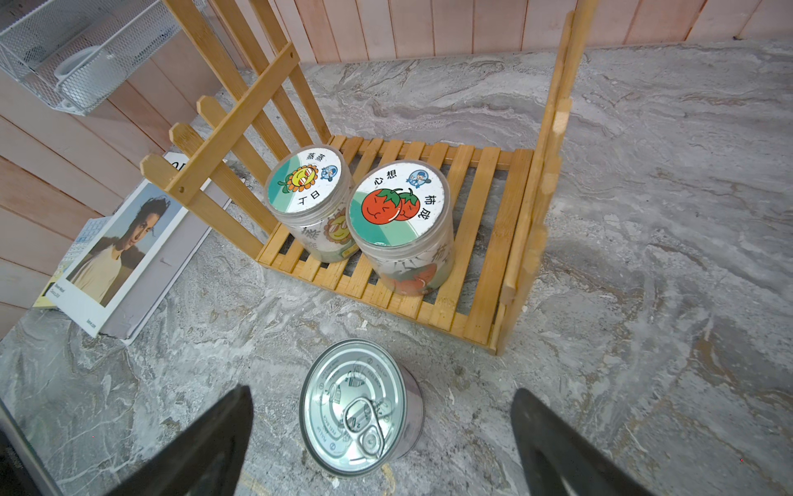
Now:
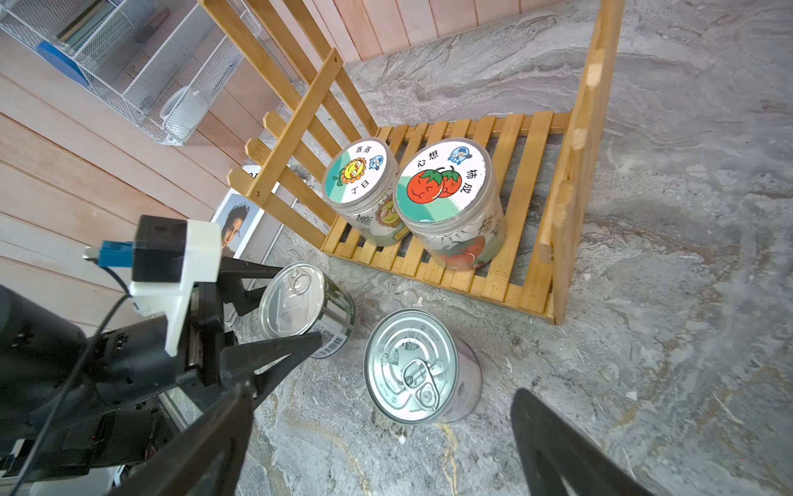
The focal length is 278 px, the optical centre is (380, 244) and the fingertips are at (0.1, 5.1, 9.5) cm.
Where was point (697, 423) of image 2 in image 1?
[612, 453]
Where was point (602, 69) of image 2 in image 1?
[566, 118]
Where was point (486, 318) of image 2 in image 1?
[431, 346]
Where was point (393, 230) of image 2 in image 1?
[341, 246]
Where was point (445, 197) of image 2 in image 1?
[402, 221]
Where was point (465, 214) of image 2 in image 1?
[422, 241]
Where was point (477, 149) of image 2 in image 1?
[436, 175]
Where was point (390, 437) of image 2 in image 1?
[321, 480]
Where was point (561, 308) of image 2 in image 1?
[504, 341]
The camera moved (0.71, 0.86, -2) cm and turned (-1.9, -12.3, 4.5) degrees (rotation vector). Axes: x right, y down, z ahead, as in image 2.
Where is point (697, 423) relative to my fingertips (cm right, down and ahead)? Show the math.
Match in image 1: (612, 453)
Lens distortion: small
With the camera's turn undone = (612, 453) rotated by (1.9, 12.3, -4.5) degrees = (750, 464)
Disparity in x = 750 - 697 = 53 px
Pixels from centre = 750 - 380 = 370 px
Depth = (focal length · move right - pixels from centre · move ahead) / disparity = (278 · 0.71 - 370 · (-2)) / 53 = (197.38 - (-740)) / 53 = 937.38 / 53 = 17.7 cm
Right of the camera ≈ 20.3 cm
Down from the camera ≈ 10.7 cm
From the fingertips = (right, down, depth) - fingertips = (20.3, 10.7, 17.7) - (0.1, 5.1, 9.5) = (20.2, 5.6, 8.2) cm
Is that point where the fingertips would close? no
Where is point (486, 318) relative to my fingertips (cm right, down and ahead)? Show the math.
Match in image 1: (431, 346)
Lens distortion: small
With the camera's turn undone = (431, 346) rotated by (1.9, 12.3, -4.5) degrees = (503, 335)
Disparity in x = 503 - 486 = 17 px
Pixels from centre = 503 - 380 = 123 px
Depth = (focal length · move right - pixels from centre · move ahead) / disparity = (278 · 0.71 - 123 · (-2)) / 17 = (197.38 - (-246)) / 17 = 443.38 / 17 = 26.1 cm
Right of the camera ≈ 10.0 cm
Down from the camera ≈ 6.5 cm
From the fingertips = (right, down, depth) - fingertips = (10.0, 6.5, 26.1) - (0.1, 5.1, 9.5) = (9.9, 1.4, 16.6) cm
Is that point where the fingertips would close? no
